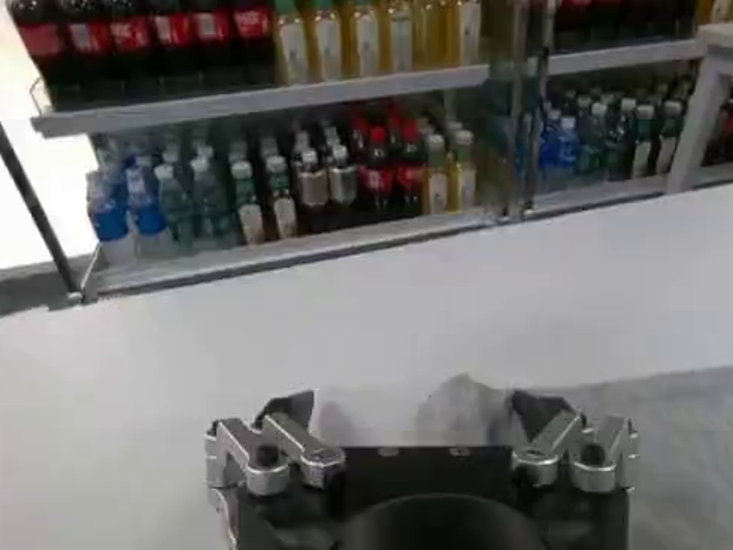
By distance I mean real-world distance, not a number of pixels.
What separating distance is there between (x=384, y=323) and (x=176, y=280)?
0.886 m

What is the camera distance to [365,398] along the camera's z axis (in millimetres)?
235

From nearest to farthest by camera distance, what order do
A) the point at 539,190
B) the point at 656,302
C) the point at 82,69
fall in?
the point at 656,302 → the point at 82,69 → the point at 539,190

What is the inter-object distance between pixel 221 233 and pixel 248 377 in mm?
912

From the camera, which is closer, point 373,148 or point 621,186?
point 373,148

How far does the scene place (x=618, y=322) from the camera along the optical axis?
10.46 inches

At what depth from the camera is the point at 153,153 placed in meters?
1.154

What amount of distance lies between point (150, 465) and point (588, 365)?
0.687ft

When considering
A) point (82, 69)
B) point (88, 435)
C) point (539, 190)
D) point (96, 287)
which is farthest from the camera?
point (539, 190)

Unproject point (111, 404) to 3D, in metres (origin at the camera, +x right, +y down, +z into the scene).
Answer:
(-0.125, 0.063, 0.243)

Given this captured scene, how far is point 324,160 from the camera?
110.2 cm

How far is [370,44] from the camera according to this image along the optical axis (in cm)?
98.8

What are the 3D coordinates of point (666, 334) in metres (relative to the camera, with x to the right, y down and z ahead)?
(0.160, 0.031, 0.255)

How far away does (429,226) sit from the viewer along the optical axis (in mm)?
1160

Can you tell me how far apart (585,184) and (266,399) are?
48.03 inches

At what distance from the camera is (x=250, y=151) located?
3.822 ft

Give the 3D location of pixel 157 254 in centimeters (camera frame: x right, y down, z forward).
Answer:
(-45.7, -4.4, 109.6)

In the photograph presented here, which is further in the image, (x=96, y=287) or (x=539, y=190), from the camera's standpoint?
(x=539, y=190)

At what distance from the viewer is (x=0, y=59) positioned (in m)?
1.402

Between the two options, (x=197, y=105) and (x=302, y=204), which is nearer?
(x=197, y=105)

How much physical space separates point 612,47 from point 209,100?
0.870 m

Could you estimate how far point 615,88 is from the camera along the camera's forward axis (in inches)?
50.77

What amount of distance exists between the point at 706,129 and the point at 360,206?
2.538ft
